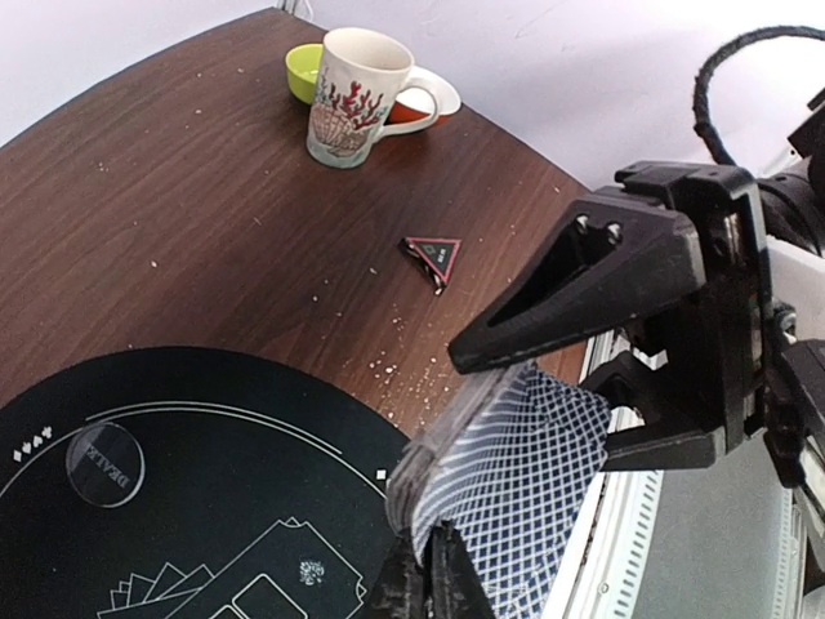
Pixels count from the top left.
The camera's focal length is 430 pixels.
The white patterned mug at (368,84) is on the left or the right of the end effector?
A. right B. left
B
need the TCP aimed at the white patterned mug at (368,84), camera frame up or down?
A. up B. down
A
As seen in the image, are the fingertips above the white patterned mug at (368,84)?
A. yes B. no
B
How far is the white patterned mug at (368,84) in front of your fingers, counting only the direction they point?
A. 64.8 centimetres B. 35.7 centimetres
B
